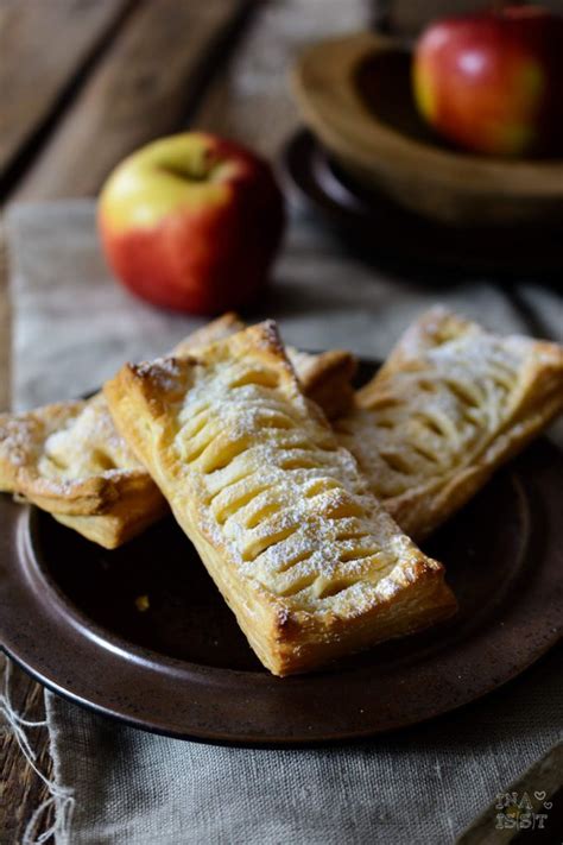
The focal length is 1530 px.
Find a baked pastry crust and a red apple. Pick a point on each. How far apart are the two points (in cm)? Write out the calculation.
Baked pastry crust: at (276, 503), depth ≈ 45.4 cm
Red apple: at (191, 222), depth ≈ 63.0 cm
Gap across the image ≈ 11.2 cm
Depth gap = 63.0 − 45.4 = 17.6 cm
Total distance = √(gap across the image² + depth gap²) = √(11.2² + 17.6²) = 20.9 cm
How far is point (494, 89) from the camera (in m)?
0.682
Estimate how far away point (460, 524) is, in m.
0.510
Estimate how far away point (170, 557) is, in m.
0.496
